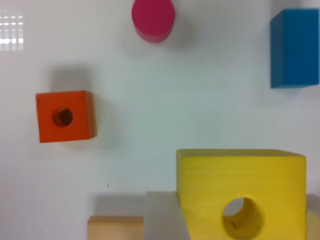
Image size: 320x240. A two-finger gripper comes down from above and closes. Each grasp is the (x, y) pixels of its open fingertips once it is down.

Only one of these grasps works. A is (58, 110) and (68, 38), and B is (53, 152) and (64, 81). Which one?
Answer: B

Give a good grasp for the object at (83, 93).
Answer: [[35, 119], [106, 113]]

